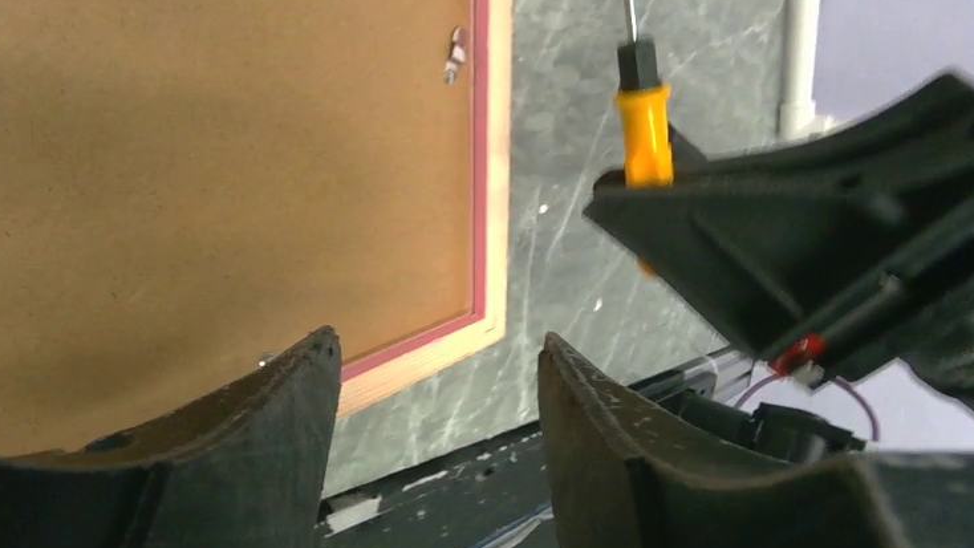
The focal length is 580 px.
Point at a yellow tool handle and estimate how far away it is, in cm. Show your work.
Position in the image: (641, 106)
Edge pixels: (642, 90), (648, 184)
Size in pixels = √((648 - 642)² + (184 - 90)²) = 94 px
Real size ≈ 3.2 cm
Depth = focal length × real size / size in pixels = 580 × 3.2 / 94 = 19.7 cm
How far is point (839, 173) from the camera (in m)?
0.176
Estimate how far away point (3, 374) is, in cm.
14.1
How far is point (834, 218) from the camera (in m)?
0.179
